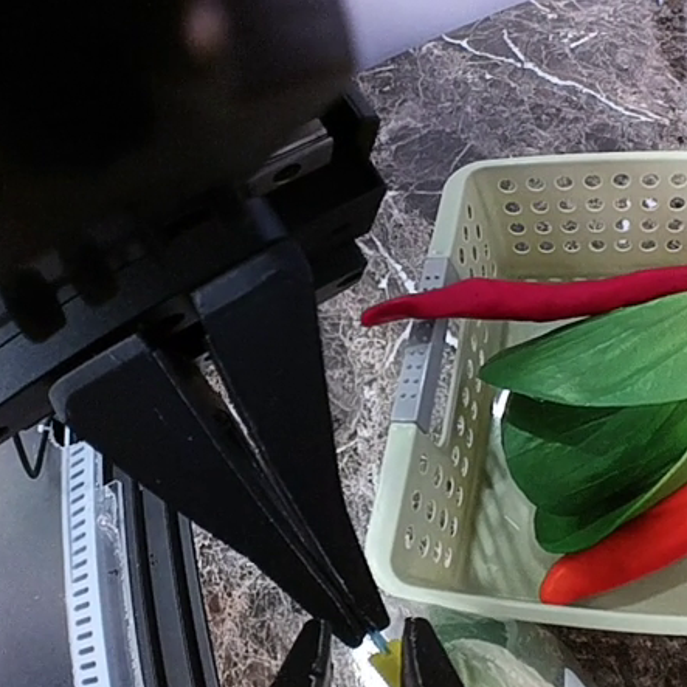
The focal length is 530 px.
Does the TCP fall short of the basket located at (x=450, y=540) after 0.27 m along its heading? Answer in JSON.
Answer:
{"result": false}
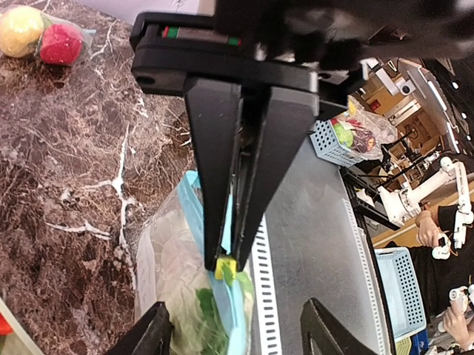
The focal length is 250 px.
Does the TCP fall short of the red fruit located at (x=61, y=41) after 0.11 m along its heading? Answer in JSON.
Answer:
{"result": true}
